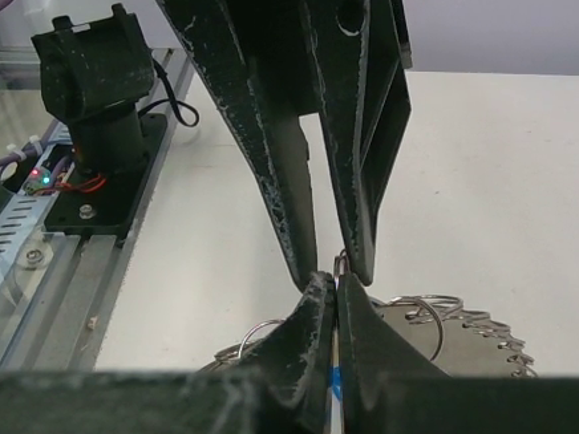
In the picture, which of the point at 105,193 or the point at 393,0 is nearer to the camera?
the point at 393,0

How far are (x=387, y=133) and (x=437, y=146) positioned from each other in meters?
0.398

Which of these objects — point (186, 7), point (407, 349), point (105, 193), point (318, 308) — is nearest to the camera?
point (407, 349)

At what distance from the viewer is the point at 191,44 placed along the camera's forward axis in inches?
5.91

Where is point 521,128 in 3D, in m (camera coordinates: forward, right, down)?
(0.593, 0.277, -0.107)

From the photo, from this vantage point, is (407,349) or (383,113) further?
(383,113)

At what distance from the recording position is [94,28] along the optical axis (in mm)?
422

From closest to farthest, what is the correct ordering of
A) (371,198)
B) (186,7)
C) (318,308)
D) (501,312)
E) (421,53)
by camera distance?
(318,308) < (186,7) < (371,198) < (501,312) < (421,53)

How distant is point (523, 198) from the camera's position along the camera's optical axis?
0.486m

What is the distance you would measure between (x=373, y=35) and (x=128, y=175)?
15.23 inches

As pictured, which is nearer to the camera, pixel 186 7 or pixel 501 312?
pixel 186 7

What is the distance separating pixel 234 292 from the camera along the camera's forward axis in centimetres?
39.9

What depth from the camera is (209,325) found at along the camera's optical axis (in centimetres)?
37.4

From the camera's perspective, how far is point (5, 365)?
0.358 m

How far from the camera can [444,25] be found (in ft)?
2.386

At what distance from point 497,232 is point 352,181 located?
341 mm

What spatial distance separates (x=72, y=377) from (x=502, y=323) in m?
0.382

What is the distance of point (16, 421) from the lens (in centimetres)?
3.4

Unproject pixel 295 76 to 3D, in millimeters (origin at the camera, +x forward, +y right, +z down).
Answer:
(172, 2, -46)

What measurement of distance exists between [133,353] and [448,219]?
286mm

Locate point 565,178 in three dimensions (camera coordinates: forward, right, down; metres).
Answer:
(0.511, 0.287, -0.040)

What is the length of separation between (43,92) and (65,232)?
119 millimetres

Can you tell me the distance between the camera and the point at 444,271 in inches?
16.23
